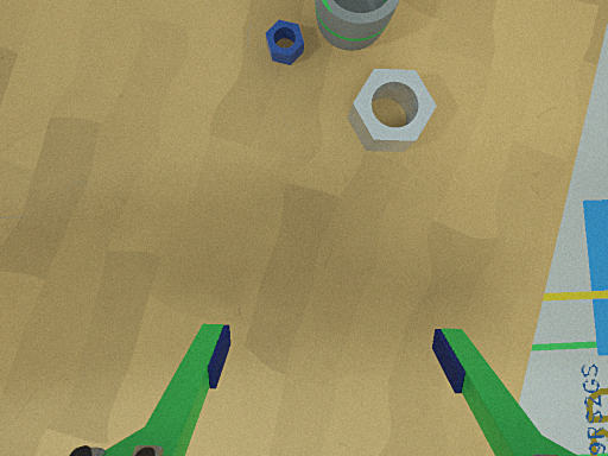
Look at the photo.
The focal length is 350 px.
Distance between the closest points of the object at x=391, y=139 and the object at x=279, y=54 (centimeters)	3 centimeters
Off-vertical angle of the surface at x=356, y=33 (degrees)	2 deg
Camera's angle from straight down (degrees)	5 deg
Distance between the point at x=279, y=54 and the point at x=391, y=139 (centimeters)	7 centimeters
